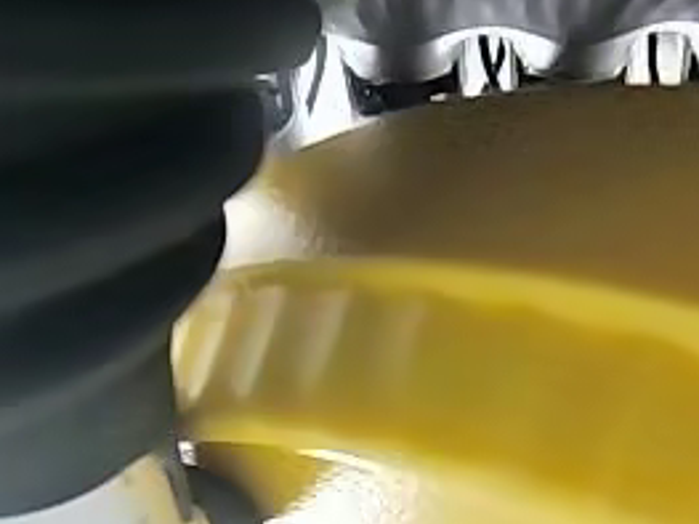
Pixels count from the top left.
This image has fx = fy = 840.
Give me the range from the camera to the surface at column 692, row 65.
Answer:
Roughly 9.0 centimeters from the viewpoint.
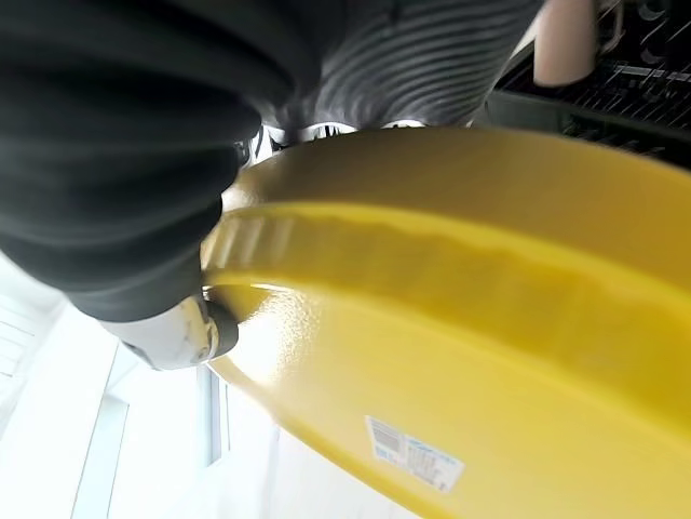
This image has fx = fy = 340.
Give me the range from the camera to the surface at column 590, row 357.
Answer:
Roughly 4.4 centimeters from the viewpoint.
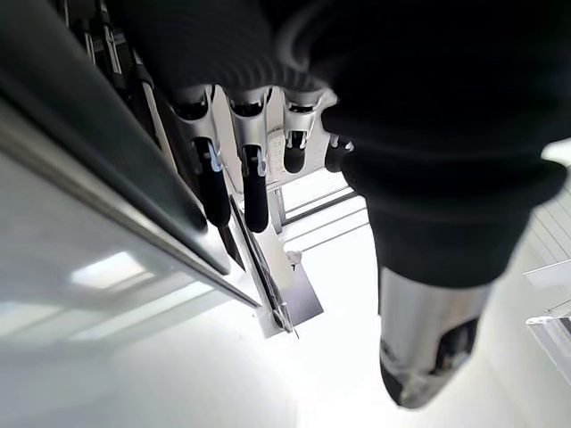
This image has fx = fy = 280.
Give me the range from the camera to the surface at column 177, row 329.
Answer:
Roughly 7.1 centimeters from the viewpoint.
